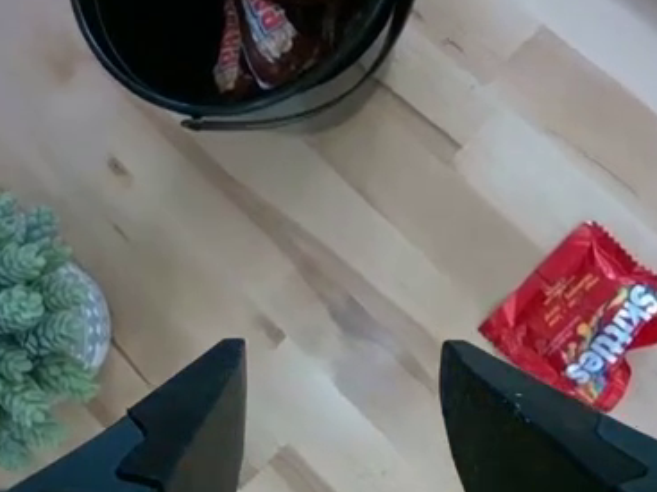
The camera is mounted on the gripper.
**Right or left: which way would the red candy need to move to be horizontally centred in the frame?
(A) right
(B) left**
(B)

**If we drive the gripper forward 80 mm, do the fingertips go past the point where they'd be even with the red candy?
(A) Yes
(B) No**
(B)

